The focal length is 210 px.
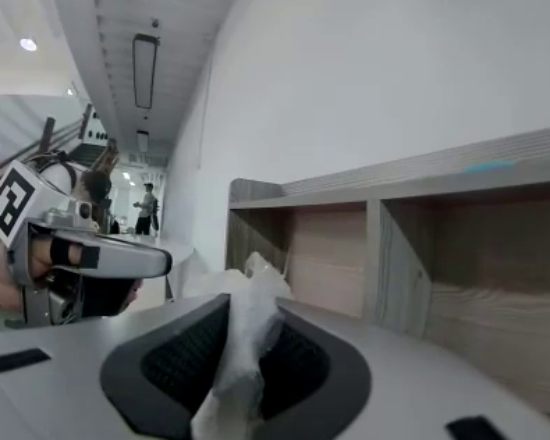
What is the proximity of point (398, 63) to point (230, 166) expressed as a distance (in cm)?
69.6

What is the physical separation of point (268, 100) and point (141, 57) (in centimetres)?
156.4

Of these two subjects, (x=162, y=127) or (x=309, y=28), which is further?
(x=162, y=127)

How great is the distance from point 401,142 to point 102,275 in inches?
14.95

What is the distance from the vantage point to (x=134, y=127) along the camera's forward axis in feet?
10.108

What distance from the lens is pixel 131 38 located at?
1.269 meters

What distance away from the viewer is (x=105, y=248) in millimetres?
146

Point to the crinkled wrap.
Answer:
[229, 390]

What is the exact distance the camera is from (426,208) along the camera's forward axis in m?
0.195

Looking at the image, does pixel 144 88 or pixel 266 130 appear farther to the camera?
pixel 144 88

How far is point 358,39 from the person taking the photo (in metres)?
0.301

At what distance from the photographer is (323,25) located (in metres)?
0.370

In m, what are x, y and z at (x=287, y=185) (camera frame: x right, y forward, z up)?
(0.028, 0.462, 0.075)

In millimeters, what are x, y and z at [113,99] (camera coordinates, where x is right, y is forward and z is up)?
(-2323, 2199, 1709)

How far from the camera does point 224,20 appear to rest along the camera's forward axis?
1248 mm

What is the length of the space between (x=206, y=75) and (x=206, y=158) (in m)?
0.960

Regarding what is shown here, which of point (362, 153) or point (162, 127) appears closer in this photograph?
point (362, 153)

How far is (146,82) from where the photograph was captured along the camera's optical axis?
5.082 feet
